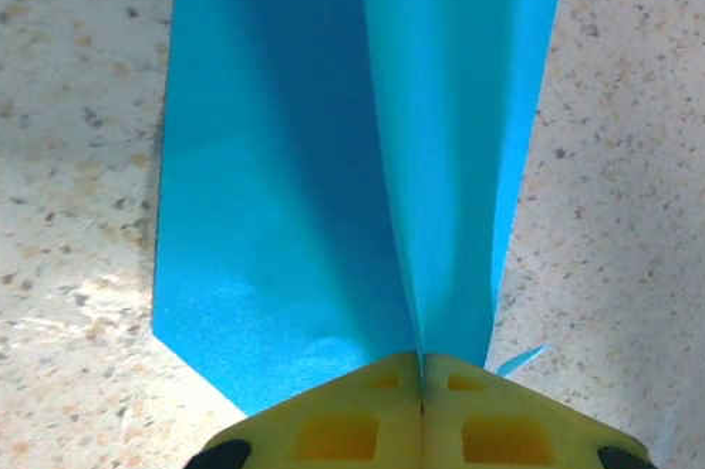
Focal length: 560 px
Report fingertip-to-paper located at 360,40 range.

around 7.5cm

